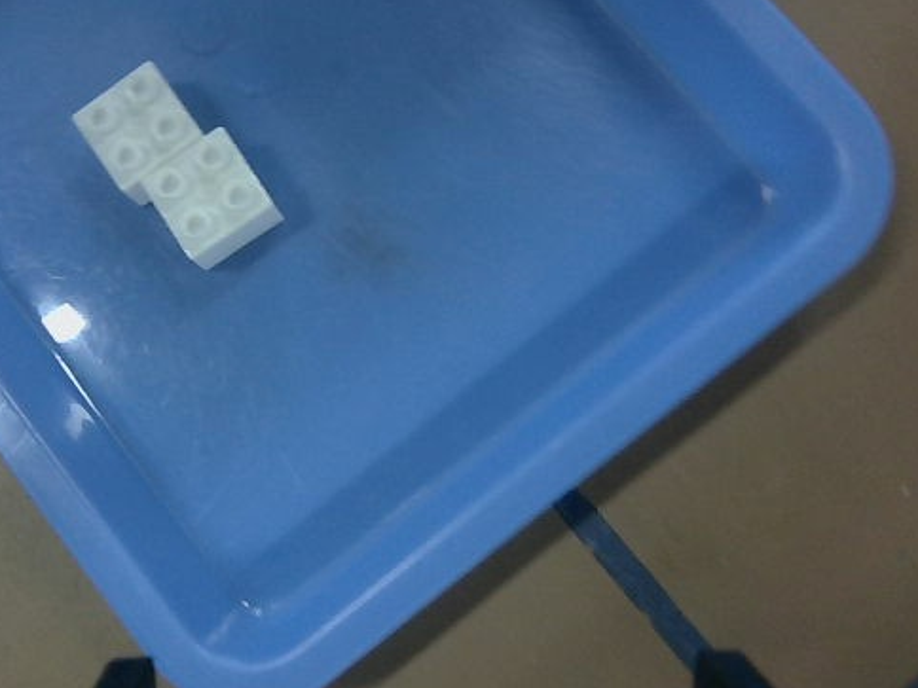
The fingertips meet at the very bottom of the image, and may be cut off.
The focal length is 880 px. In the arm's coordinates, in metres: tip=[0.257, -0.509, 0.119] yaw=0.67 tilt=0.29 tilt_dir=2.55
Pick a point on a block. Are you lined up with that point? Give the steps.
Block: at (137, 124)
Spot straight below the gripper: (428, 610)
Error right in the image ≈ -0.090 m
Error up in the image ≈ 0.154 m
Image right, in the arm's axes = (cos(yaw), sin(yaw)) = (cos(0.67), sin(0.67)) = (0.784, 0.621)
Image up, in the arm's axes = (-sin(yaw), cos(yaw)) = (-0.621, 0.784)
Move = error right × image right + error up × image up = -0.090 × (0.784, 0.621) + 0.154 × (-0.621, 0.784) = (-0.166, 0.065) m
Target = tip + move = (0.257, -0.509) + (-0.166, 0.065) = (0.091, -0.444) m
Length of the move = √((-0.166)² + 0.065²) = 0.178 m
Lined up (within 0.02 m)? 0.178 ≥ 0.02, so no
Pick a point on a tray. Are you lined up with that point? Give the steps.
Tray: at (560, 165)
Spot straight below the gripper: (428, 610)
Error right in the image ≈ 0.047 m
Error up in the image ≈ 0.140 m
Image right, in the arm's axes = (cos(yaw), sin(yaw)) = (cos(0.67), sin(0.67)) = (0.784, 0.621)
Image up, in the arm's axes = (-sin(yaw), cos(yaw)) = (-0.621, 0.784)
Move = error right × image right + error up × image up = 0.047 × (0.784, 0.621) + 0.140 × (-0.621, 0.784) = (-0.050, 0.139) m
Target = tip + move = (0.257, -0.509) + (-0.050, 0.139) = (0.207, -0.370) m
Length of the move = √((-0.050)² + 0.139²) = 0.148 m
Lined up (within 0.02 m)? 0.148 ≥ 0.02, so no
